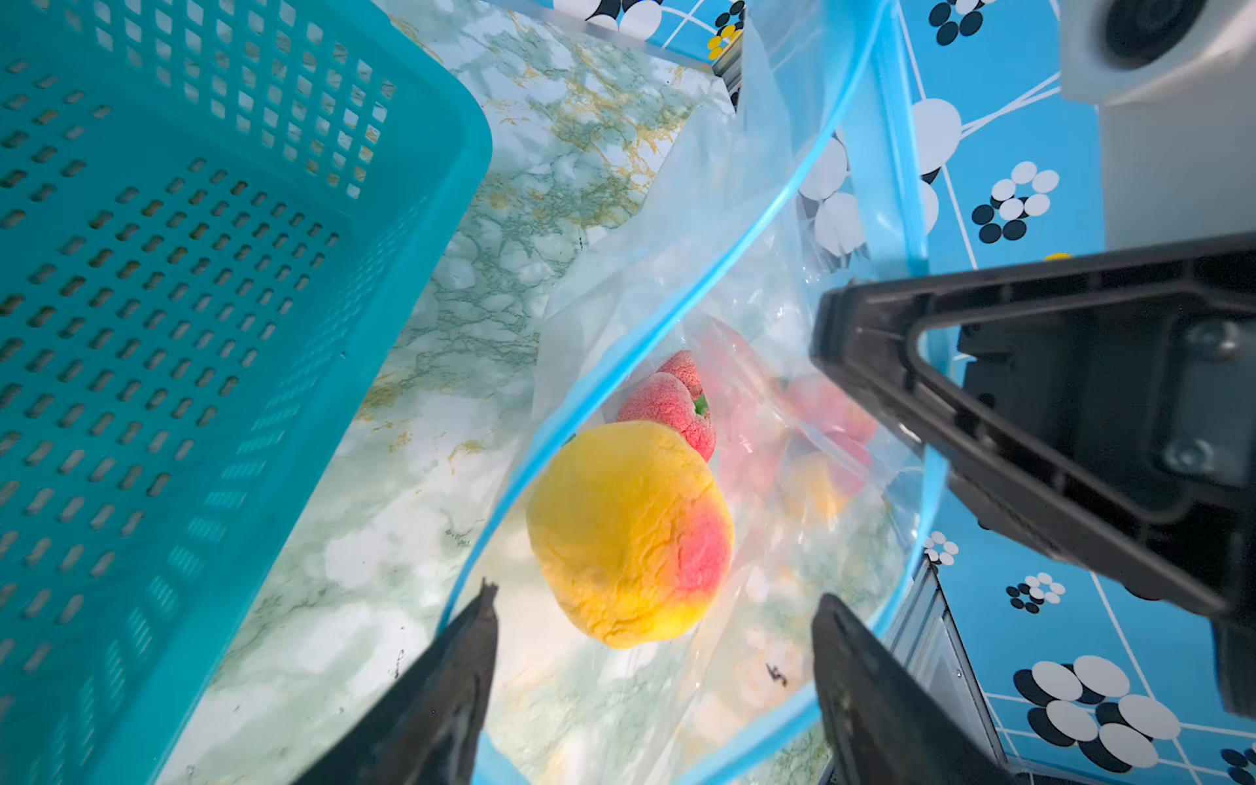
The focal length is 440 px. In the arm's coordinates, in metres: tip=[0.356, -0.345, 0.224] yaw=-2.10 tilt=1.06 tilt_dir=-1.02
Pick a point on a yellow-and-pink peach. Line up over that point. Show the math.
Yellow-and-pink peach: pixel (628, 532)
Going straight down, the gripper lands at: (408, 593)
Error right in the image ≈ 0.018 m
Error up in the image ≈ 0.019 m
Image right, in the arm's axes = (cos(yaw), sin(yaw)) = (cos(-2.10), sin(-2.10)) = (-0.505, -0.863)
Image up, in the arm's axes = (-sin(yaw), cos(yaw)) = (0.863, -0.505)
Move = error right * image right + error up * image up = 0.018 * (-0.505, -0.863) + 0.019 * (0.863, -0.505) = (0.007, -0.025) m
Goal = tip + move = (0.356, -0.345) + (0.007, -0.025) = (0.363, -0.370) m
Length of the move = sqrt(0.007^2 + (-0.025)^2) = 0.026 m
Lined up already (within 0.02 m)? 0.026 >= 0.02, so no
